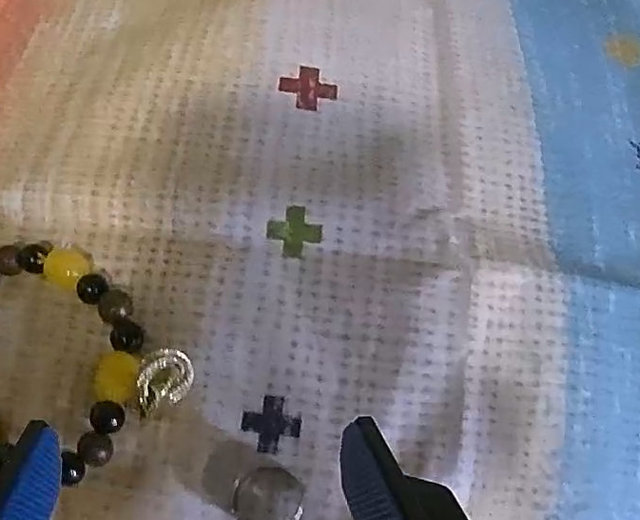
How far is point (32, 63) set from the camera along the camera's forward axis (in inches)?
8.01

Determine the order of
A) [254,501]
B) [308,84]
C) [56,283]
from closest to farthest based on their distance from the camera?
[254,501] → [56,283] → [308,84]

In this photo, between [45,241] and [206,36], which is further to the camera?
[206,36]

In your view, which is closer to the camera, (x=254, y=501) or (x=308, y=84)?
(x=254, y=501)

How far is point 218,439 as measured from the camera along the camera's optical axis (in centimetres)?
15.1

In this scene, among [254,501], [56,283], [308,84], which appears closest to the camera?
[254,501]

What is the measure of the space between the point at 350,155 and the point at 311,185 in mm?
18

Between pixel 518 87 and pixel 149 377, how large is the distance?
16.9 centimetres

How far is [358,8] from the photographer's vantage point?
222 mm

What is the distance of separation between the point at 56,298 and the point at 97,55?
0.100m

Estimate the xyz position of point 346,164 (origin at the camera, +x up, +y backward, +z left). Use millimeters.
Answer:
(31, -188, -9)

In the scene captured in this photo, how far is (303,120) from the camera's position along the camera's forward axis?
19.5cm

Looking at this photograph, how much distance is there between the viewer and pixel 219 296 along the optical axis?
0.167m

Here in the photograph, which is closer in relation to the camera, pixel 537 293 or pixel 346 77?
pixel 537 293

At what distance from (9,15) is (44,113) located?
70mm

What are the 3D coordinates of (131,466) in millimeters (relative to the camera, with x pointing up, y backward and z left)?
(-56, -146, 50)

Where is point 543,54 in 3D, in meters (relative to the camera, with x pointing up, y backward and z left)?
(0.085, -0.222, -0.096)

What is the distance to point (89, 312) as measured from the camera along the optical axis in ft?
0.539

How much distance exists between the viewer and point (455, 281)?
17.3cm

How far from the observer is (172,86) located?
198 millimetres

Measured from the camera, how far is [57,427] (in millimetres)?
149

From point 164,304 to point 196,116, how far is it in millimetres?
68

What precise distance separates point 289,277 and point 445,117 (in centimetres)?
8.3
